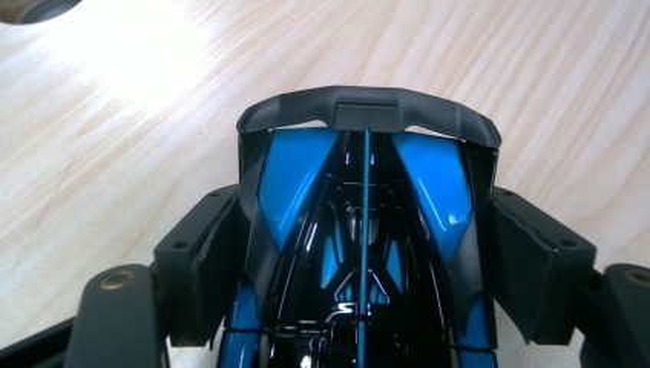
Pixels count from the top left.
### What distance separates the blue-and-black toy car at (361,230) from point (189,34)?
about 5.1 in

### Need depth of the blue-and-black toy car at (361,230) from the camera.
about 3.0 in

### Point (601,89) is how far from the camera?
about 5.2 in

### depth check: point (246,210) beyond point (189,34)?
nope

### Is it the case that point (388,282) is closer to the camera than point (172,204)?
yep

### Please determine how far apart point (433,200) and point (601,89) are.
about 4.4 in

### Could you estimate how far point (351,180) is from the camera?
about 3.1 in

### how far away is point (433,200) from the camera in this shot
about 3.0 in

